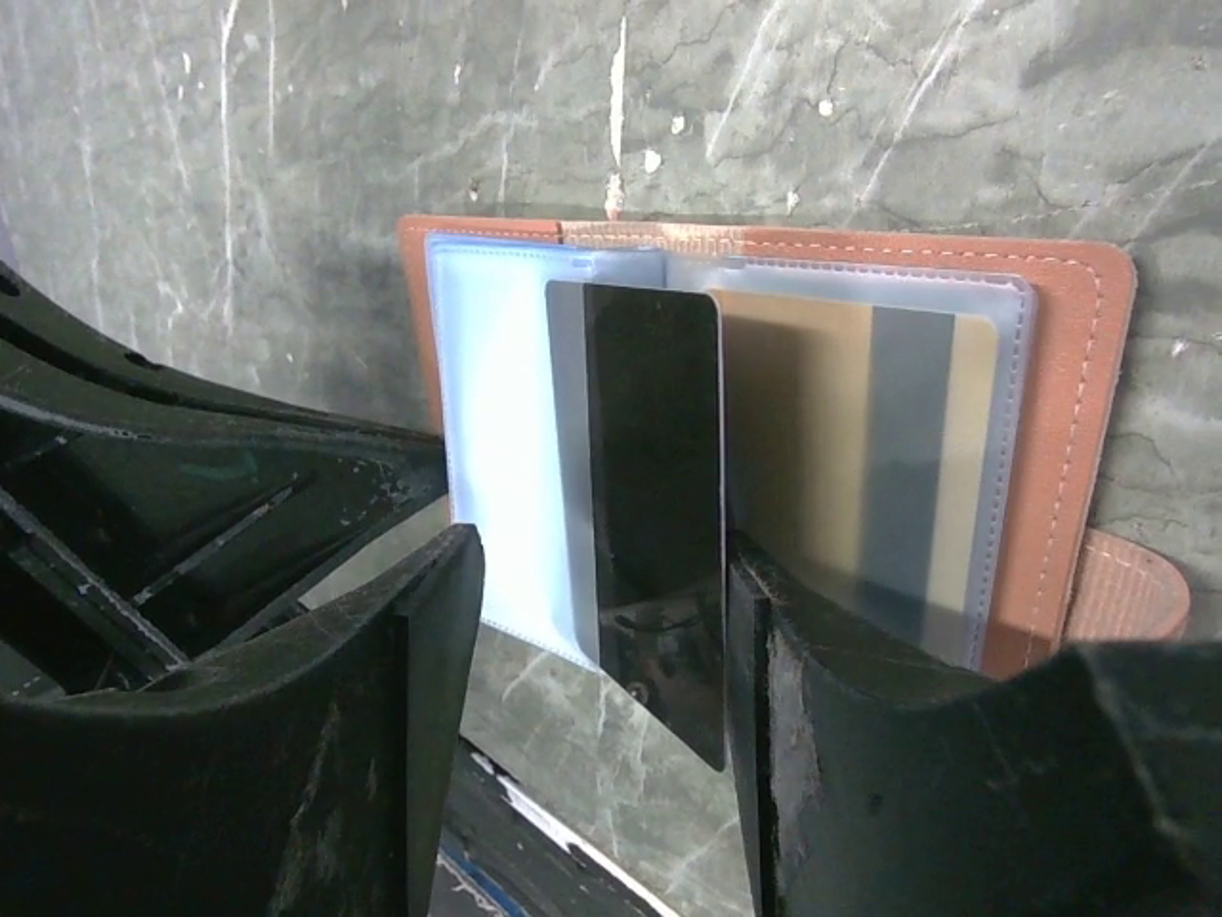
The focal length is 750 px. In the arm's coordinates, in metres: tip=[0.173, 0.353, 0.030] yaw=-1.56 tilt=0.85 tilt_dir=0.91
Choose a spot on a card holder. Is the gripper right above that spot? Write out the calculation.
Card holder: at (485, 281)
Going straight down, the gripper lands at: (622, 531)
Offset right in the picture ≈ -0.042 m
Offset up in the picture ≈ 0.044 m
Picture right, in the arm's axes = (cos(yaw), sin(yaw)) = (cos(-1.56), sin(-1.56)) = (0.011, -1.000)
Picture up, in the arm's axes = (-sin(yaw), cos(yaw)) = (1.000, 0.011)
Move = offset right × picture right + offset up × picture up = -0.042 × (0.011, -1.000) + 0.044 × (1.000, 0.011) = (0.044, 0.042) m
New position = tip + move = (0.173, 0.353) + (0.044, 0.042) = (0.217, 0.395) m
Length of the move = √(0.044² + 0.042²) = 0.061 m
Lined up (within 0.02 m)? 0.061 ≥ 0.02, so no
